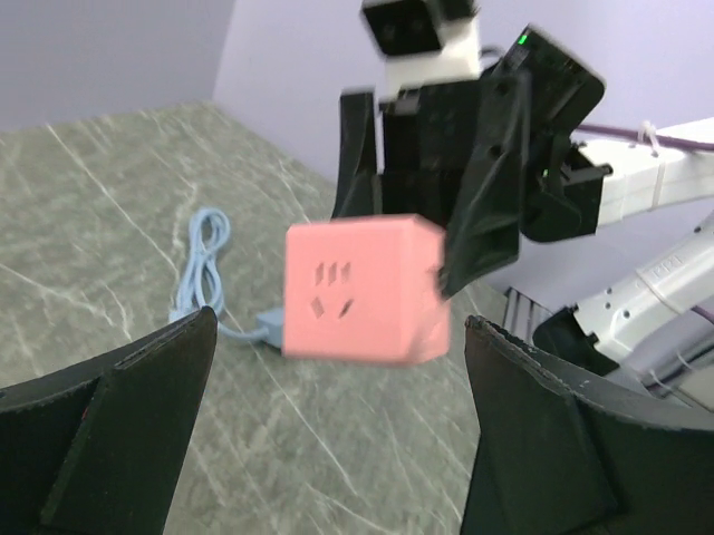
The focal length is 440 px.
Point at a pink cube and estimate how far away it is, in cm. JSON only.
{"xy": [363, 298], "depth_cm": 17.7}
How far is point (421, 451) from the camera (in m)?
0.462
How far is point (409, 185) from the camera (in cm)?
27.5
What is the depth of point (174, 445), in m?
0.118
